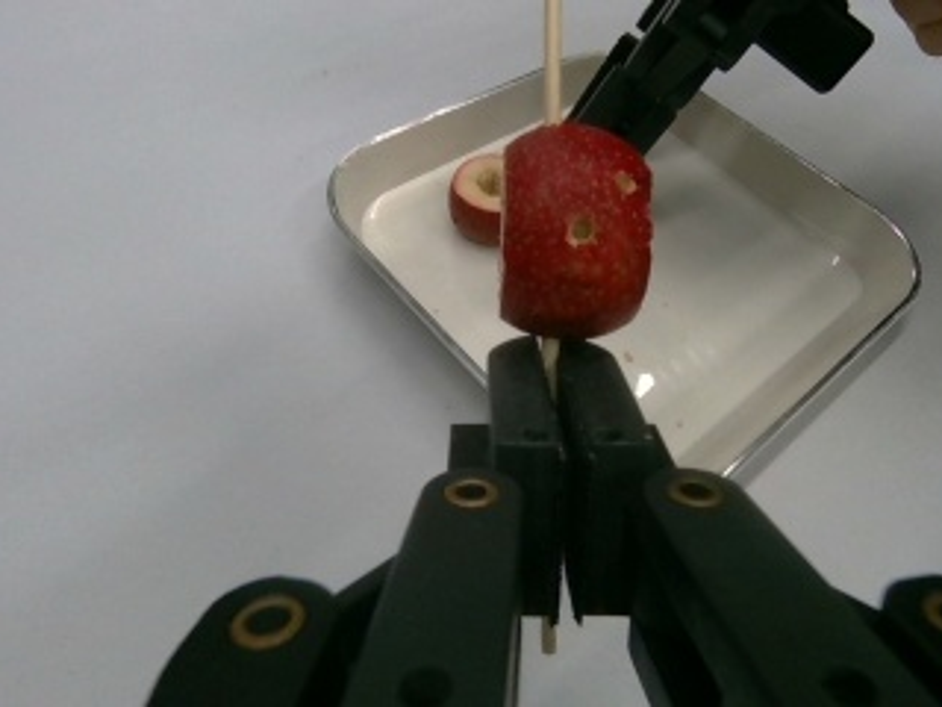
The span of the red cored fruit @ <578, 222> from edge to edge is 21 millimetres.
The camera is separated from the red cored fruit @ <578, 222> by 89 millimetres.
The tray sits 215 millimetres from the camera.
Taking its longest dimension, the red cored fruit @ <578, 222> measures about 31 millimetres.
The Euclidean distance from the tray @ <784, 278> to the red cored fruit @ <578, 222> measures 155 millimetres.
